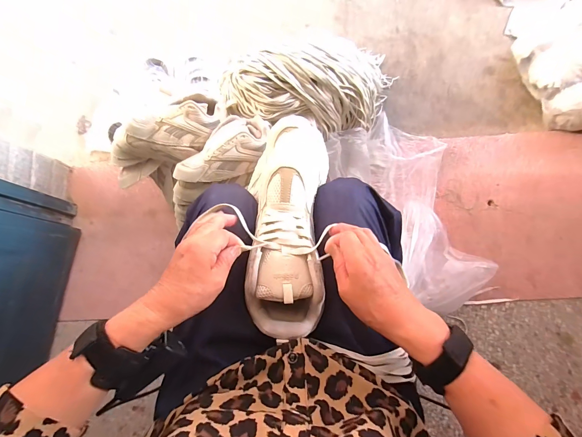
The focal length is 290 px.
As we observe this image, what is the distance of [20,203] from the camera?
0.753 meters

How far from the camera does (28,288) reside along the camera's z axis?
2.470 feet

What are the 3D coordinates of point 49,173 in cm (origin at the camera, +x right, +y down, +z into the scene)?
(-72.0, -13.4, 87.8)

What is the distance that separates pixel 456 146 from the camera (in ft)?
3.086

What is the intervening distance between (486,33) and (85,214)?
59.73 inches

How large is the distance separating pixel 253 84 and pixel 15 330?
2.721ft

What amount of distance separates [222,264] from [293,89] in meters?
0.519

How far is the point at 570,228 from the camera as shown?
877mm

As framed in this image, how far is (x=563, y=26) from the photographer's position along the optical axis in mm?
897

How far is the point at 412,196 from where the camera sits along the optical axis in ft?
2.881

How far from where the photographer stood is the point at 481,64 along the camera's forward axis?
1008 millimetres

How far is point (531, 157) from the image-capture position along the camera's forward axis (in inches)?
36.24

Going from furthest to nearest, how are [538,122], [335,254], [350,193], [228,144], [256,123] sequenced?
[538,122] → [256,123] → [228,144] → [350,193] → [335,254]

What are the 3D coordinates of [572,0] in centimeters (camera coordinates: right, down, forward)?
(98.0, -75.9, 102.6)

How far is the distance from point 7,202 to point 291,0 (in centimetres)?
109.8

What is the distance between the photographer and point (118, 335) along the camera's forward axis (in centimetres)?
25.2

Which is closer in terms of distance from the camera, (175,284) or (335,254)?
(175,284)

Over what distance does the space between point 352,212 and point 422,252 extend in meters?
0.464

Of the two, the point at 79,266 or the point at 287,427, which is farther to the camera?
the point at 79,266

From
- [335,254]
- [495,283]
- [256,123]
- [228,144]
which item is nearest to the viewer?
[335,254]

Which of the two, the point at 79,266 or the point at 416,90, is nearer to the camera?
the point at 79,266

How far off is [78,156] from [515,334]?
1457 mm

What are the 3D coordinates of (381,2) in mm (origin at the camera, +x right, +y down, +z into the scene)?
(348, -830, 1131)
